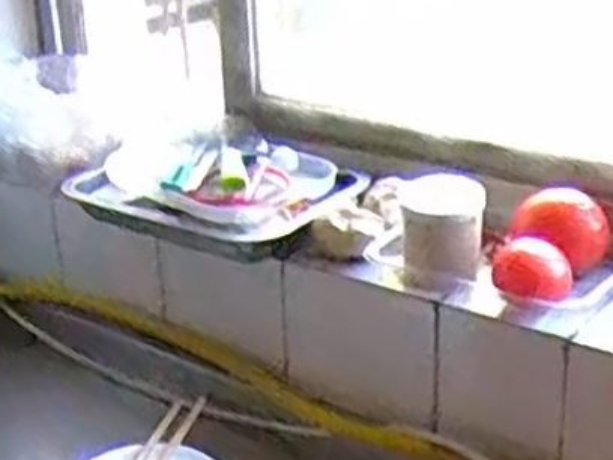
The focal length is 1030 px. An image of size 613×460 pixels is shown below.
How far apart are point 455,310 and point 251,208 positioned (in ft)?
0.63

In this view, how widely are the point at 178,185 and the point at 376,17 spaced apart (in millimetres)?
294

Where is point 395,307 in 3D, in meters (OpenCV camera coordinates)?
(0.073, 0.063, 0.849)

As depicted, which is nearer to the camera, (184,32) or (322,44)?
(322,44)

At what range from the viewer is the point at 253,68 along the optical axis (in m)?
1.01

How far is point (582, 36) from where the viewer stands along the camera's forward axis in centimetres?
107.8

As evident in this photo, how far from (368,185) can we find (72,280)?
387 millimetres

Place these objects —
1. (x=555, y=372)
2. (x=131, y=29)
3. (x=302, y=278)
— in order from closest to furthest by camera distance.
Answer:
(x=555, y=372), (x=302, y=278), (x=131, y=29)

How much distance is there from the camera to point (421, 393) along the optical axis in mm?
840

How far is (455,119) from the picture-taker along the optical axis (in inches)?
42.66

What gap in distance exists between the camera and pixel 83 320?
1.18m

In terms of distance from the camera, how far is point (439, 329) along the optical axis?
795 mm

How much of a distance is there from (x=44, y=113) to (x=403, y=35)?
1.217ft

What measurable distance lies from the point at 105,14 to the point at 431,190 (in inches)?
23.88

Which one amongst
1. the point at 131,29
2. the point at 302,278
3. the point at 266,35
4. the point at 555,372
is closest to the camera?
the point at 555,372

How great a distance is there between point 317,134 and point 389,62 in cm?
12.3

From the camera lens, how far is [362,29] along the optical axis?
3.370 ft

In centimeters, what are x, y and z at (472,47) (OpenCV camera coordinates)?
(16.8, -18.5, 107.0)

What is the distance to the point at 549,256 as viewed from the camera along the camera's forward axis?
0.76 m

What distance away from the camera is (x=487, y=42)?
42.21 inches

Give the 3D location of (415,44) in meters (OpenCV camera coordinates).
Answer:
(0.109, -0.186, 1.053)

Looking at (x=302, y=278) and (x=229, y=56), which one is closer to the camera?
(x=302, y=278)
